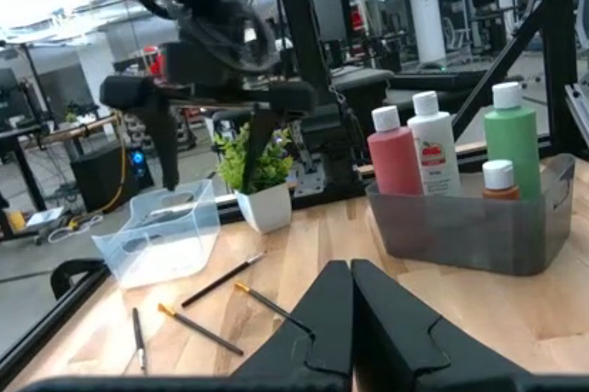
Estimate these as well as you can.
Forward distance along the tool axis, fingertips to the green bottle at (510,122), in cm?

~36 centimeters

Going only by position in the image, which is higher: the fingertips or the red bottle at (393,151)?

the red bottle at (393,151)

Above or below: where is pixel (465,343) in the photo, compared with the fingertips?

below

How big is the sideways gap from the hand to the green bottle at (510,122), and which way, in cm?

19 centimeters right

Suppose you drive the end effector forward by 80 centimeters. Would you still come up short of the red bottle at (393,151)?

no

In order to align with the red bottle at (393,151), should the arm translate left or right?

right

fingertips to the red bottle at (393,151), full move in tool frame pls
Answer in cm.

8 centimeters right / 7 centimeters down / 39 centimeters forward

